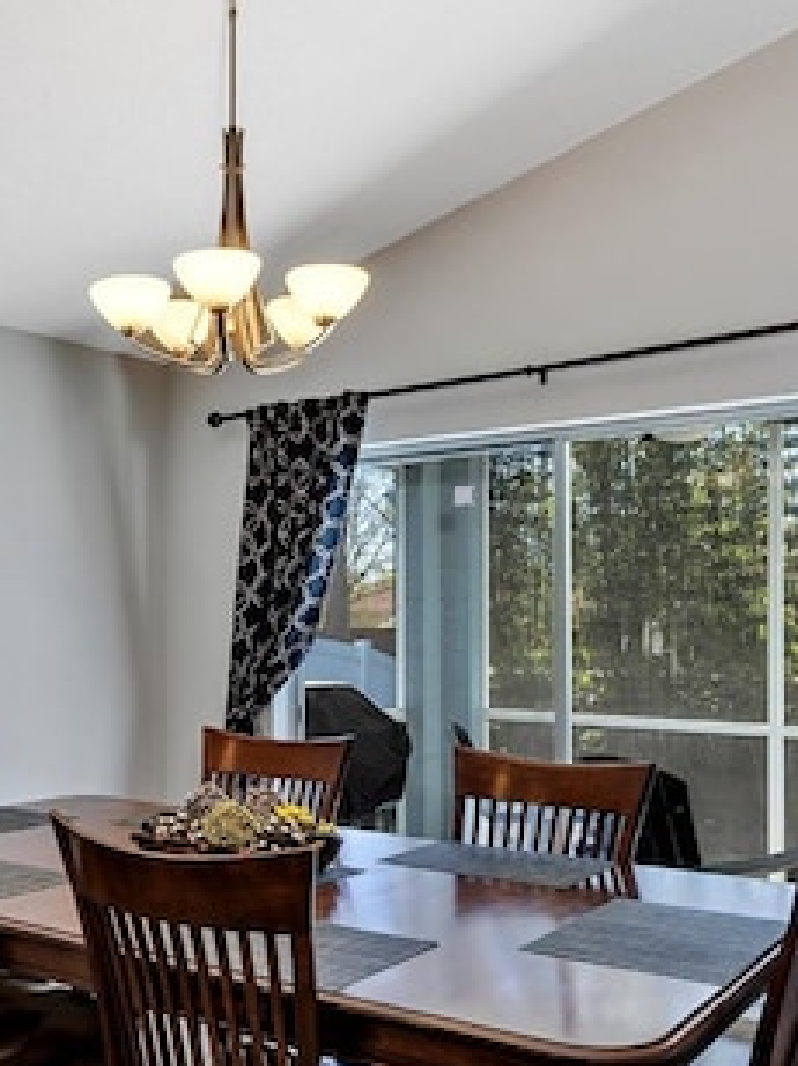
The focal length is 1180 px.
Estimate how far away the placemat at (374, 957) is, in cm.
198.7
